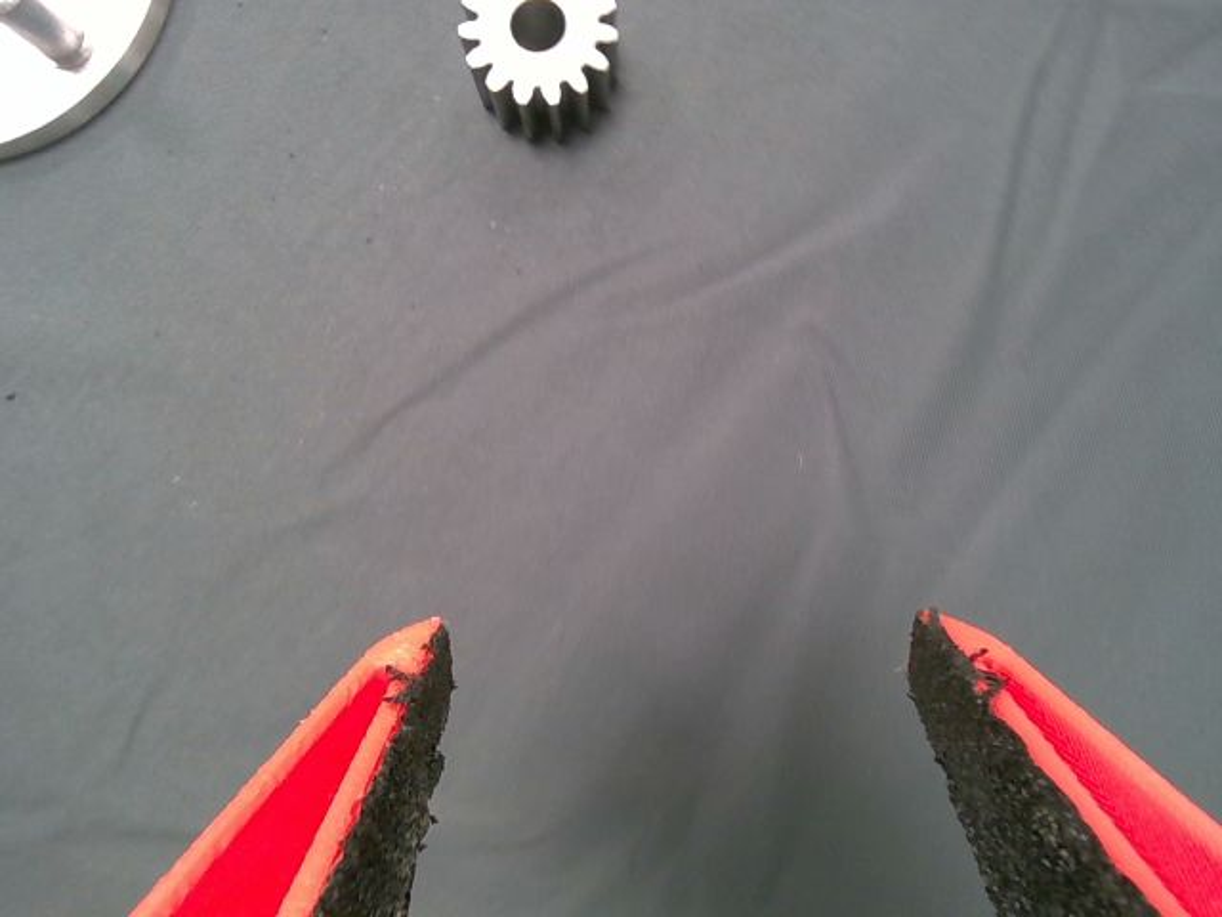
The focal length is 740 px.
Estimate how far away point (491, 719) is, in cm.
22.2
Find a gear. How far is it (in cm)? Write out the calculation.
Location: (541, 56)
Edge pixels: (472, 69), (613, 69)
Apparent size = 613 - 472 = 141 px
Physical size ≈ 3.9 cm
Depth = focal length × physical size / apparent size = 740 × 3.9 / 141 = 20.5 cm
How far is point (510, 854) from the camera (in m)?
0.222
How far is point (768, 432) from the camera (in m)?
0.223
